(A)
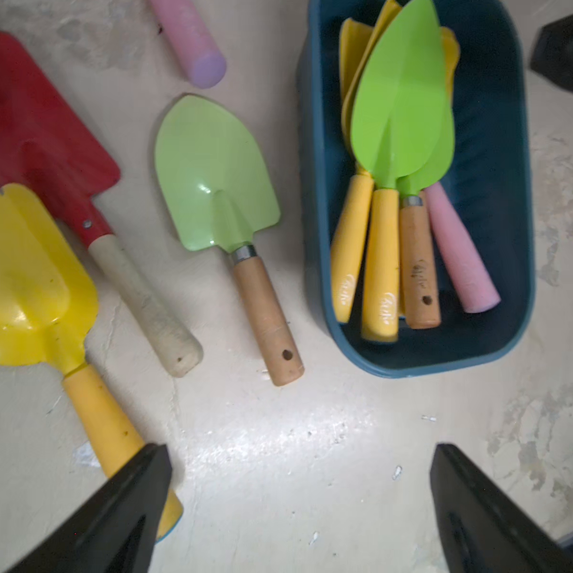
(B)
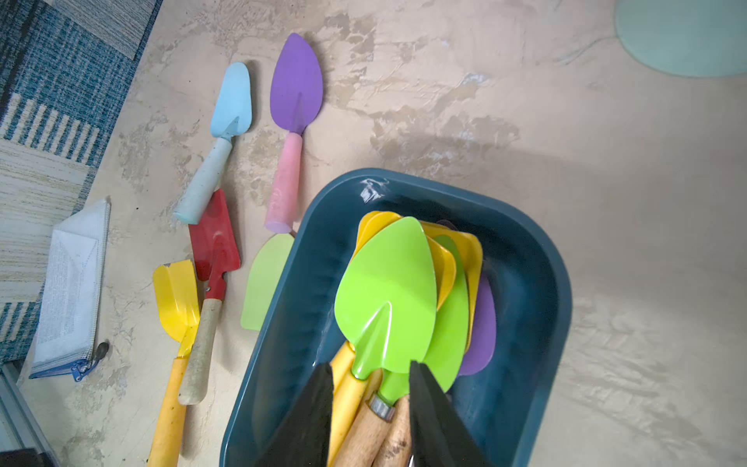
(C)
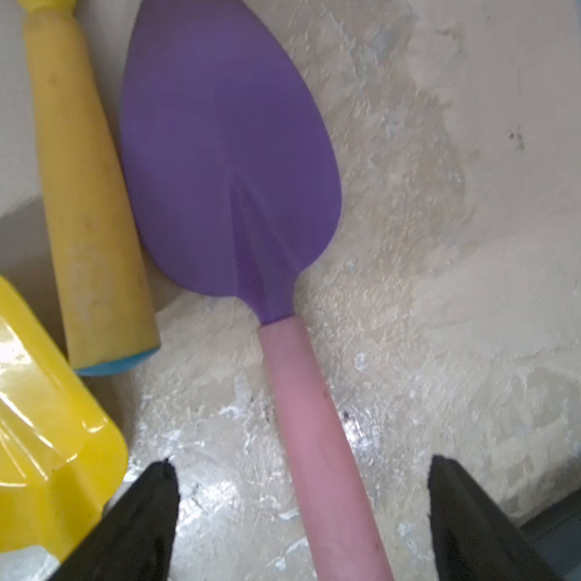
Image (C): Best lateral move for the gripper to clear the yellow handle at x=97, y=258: right.
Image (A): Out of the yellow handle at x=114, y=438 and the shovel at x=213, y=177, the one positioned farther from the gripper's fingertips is the shovel.
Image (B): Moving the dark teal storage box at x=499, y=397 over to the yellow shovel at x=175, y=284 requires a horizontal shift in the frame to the left.
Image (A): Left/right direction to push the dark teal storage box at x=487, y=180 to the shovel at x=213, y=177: left.
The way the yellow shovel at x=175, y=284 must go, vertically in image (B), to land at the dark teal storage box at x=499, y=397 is down.
